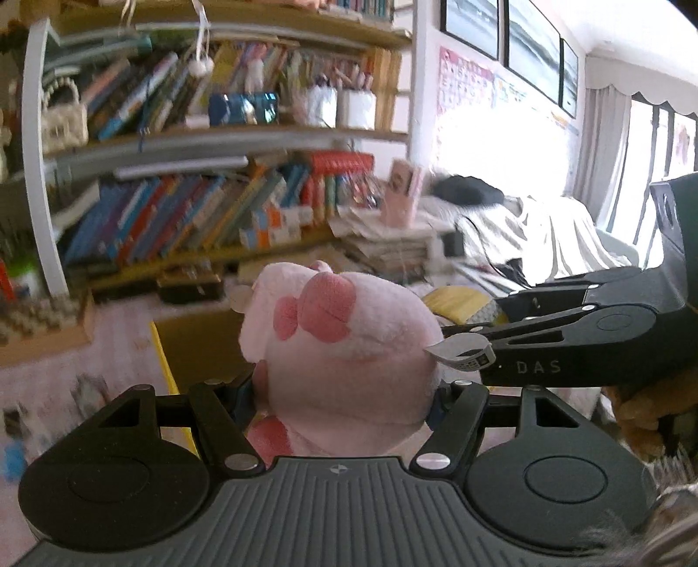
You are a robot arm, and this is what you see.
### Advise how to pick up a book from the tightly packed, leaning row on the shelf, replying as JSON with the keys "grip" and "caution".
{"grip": "Hold the book by both sides of its spine and slide it straight out", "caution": "Keep the neighbouring books from toppling as it comes free"}

### Need depth of the pink toy at <344, 349> from the camera. Tell me briefly.
9.7 centimeters.

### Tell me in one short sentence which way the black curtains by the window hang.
The curtains by the window are not black; they are pale and hang straight down.

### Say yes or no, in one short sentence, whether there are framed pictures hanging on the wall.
Yes, framed pictures hang high on the wall at the right.

